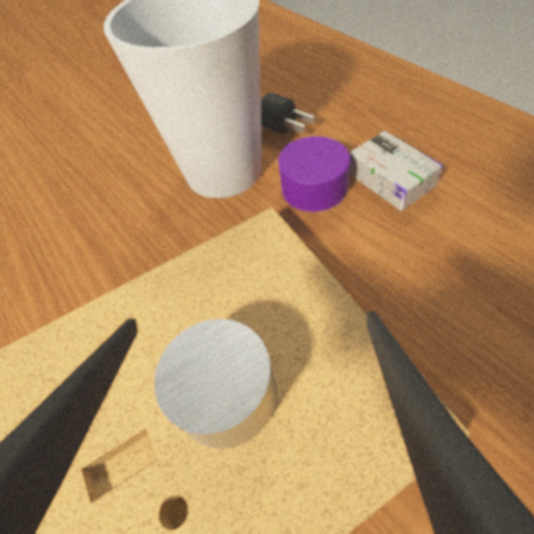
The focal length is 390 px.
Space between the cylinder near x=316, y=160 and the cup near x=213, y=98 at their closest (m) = 0.016 m
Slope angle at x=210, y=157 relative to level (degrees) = 83 degrees
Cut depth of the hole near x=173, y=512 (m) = 0.013 m
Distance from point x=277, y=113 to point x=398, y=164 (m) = 0.102 m
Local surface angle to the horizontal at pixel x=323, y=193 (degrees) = 90 degrees
